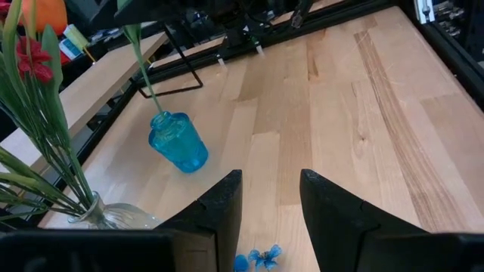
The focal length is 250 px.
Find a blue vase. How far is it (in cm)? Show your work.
Location: (175, 140)
Edge pixels: (153, 118), (206, 160)
Size in the image = sqrt((206 - 153)^2 + (160 - 118)^2) = 68 px
Real size ≈ 10.5 cm
Depth = focal length * real size / size in the image = 250 * 10.5 / 68 = 38.6 cm
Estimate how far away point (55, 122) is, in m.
0.23
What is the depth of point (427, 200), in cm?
23.6
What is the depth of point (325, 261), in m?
0.08
